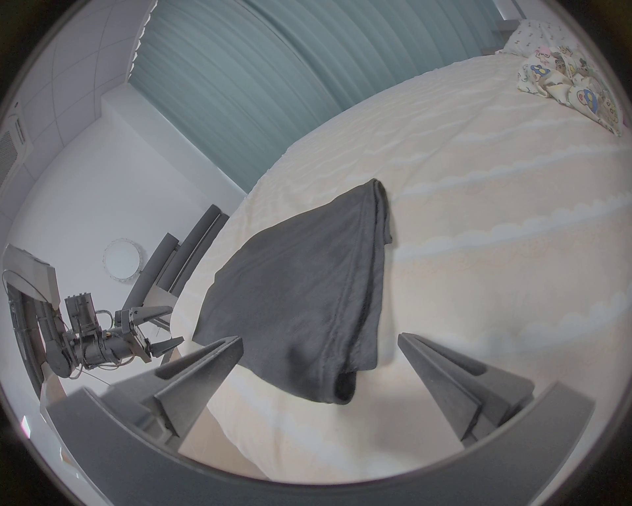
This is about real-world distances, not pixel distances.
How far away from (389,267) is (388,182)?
12.2 cm

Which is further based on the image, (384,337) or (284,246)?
(284,246)

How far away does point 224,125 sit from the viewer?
4.828 ft

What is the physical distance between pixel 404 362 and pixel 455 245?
9.0 centimetres

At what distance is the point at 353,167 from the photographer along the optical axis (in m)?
0.280

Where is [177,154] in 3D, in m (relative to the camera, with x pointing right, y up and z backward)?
(-1.698, 1.214, -1.561)

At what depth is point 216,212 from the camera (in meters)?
1.972

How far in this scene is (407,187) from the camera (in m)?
0.169

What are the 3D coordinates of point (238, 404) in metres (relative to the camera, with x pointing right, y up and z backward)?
(-0.079, -0.156, -0.131)

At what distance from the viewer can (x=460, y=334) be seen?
74 mm

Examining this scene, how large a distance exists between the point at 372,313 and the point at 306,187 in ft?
1.060

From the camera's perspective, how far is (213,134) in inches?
62.09

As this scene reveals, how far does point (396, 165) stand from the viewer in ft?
0.671

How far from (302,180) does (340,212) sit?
0.918 feet

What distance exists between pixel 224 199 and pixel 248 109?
1.144 m

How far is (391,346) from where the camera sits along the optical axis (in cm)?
9.6

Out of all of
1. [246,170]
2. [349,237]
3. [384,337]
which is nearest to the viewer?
[384,337]

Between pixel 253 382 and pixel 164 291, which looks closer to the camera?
pixel 253 382

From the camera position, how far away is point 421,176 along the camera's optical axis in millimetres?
164

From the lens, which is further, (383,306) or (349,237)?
(349,237)

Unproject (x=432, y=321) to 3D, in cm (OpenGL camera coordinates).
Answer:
(7.3, -4.3, -8.9)

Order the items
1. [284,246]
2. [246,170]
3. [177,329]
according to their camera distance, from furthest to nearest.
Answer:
[246,170], [177,329], [284,246]
